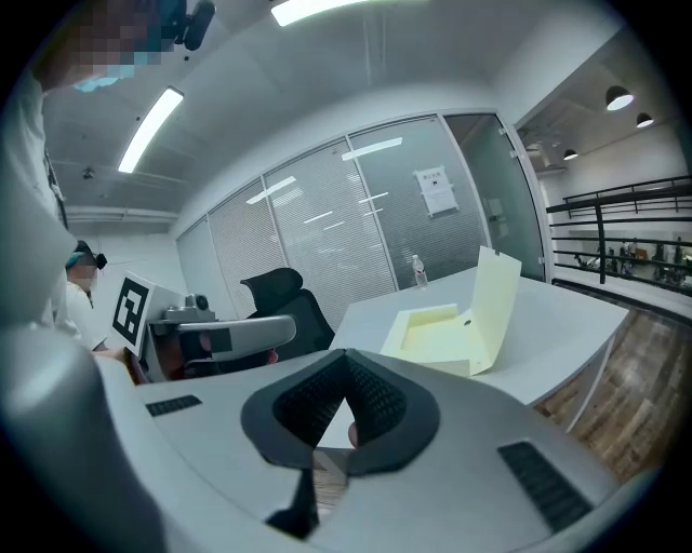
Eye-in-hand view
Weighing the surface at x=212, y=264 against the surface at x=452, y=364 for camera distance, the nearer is the surface at x=452, y=364.
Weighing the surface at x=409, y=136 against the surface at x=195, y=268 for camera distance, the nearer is the surface at x=409, y=136.
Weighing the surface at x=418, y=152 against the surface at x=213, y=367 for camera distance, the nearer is the surface at x=213, y=367.
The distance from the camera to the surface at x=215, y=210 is 187 centimetres.
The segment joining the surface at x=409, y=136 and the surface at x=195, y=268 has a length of 343 centimetres.
